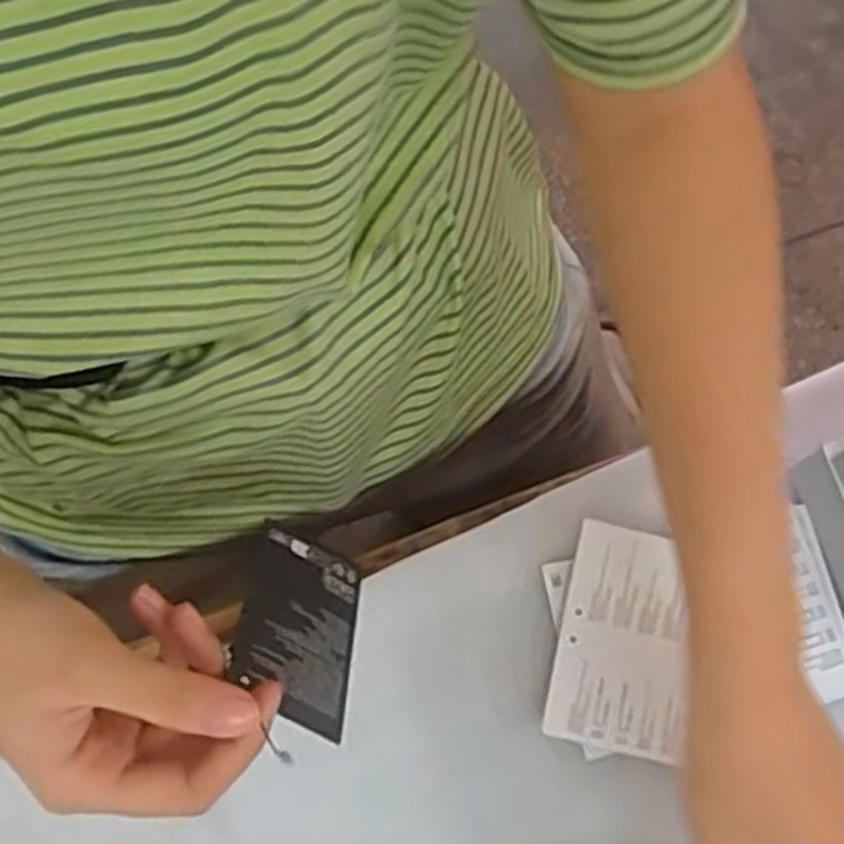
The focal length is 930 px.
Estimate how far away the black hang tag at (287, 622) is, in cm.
36.2
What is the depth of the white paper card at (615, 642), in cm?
43.1
